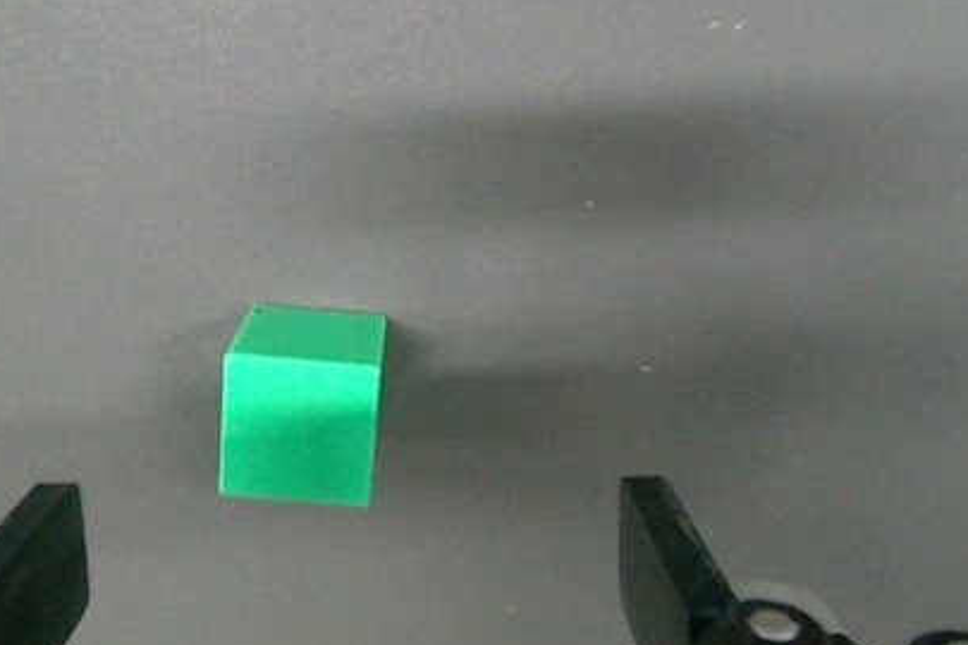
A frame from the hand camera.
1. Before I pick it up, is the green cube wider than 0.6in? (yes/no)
yes
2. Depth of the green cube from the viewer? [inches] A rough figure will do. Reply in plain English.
8in from the camera.
